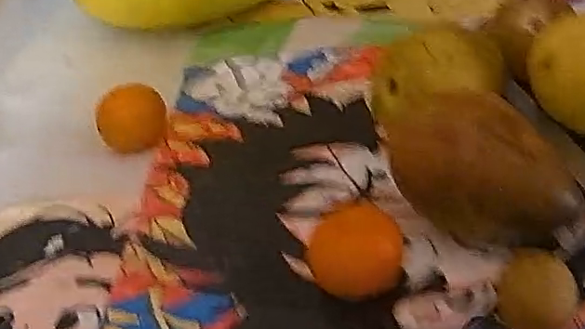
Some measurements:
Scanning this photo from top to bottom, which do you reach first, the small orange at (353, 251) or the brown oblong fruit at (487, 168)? the brown oblong fruit
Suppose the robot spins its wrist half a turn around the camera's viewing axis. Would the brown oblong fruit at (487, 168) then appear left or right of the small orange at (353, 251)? left
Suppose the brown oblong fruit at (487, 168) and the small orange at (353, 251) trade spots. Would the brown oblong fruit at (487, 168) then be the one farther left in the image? yes
